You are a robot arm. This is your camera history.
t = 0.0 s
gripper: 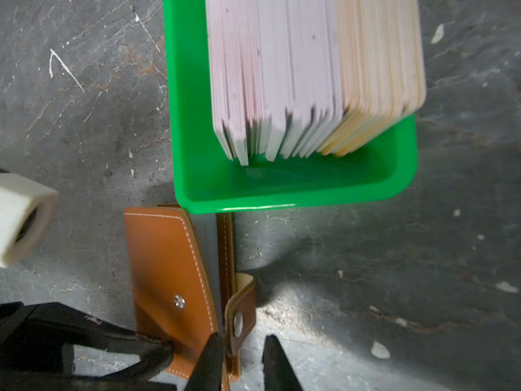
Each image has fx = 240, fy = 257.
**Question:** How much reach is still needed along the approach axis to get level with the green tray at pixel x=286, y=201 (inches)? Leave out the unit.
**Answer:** 0.9

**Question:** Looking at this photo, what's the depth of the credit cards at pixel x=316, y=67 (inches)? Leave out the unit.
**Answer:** 2.9

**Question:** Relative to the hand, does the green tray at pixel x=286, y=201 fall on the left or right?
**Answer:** right

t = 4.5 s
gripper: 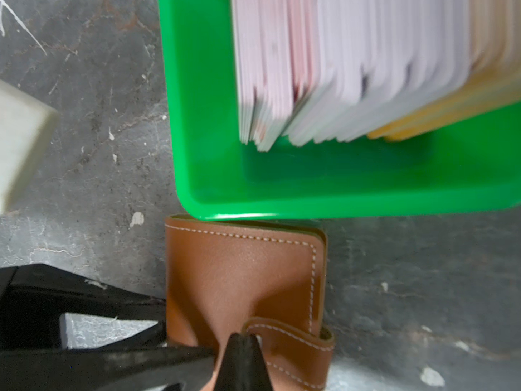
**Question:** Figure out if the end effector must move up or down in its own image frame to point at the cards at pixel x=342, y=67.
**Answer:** up

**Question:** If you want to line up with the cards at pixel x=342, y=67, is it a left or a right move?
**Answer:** right

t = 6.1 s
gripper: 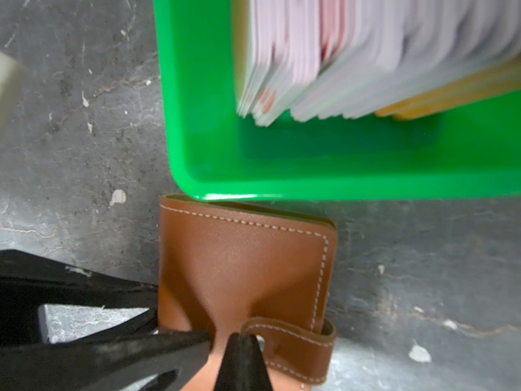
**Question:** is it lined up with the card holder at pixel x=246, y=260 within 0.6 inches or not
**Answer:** Nope.

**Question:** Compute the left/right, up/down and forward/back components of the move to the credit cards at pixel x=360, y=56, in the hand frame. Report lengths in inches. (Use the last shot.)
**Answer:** 0.9 right, 3.6 up, 0.3 back

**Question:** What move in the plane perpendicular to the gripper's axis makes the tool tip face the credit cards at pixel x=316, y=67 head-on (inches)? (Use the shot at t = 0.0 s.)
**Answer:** 0.9 right, 3.6 up

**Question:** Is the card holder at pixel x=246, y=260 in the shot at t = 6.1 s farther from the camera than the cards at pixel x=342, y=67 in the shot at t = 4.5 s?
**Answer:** Yep.

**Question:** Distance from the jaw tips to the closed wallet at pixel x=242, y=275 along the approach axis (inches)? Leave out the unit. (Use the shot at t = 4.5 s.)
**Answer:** 0.7

